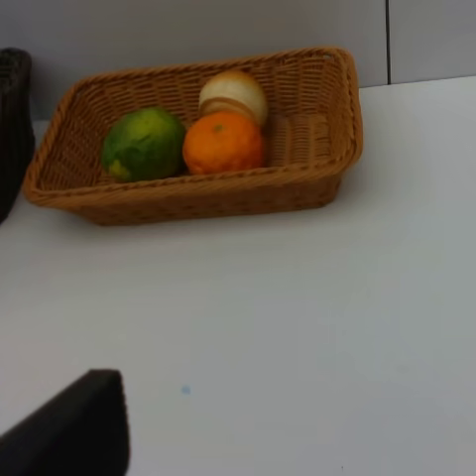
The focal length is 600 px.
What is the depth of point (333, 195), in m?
0.543
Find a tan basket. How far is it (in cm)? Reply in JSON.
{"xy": [309, 84], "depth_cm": 63.4}
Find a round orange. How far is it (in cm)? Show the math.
Location: (223, 141)
Opposite edges: (184, 146), (261, 137)
Size in pixels = √((261 − 184)² + (146 − 137)²) = 78 px
Actual size ≈ 7.0 cm
Depth = focal length × actual size ÷ size in pixels = 600 × 7.0 ÷ 78 = 53.8 cm
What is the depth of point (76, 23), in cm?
62.1
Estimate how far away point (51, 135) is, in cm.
57.2
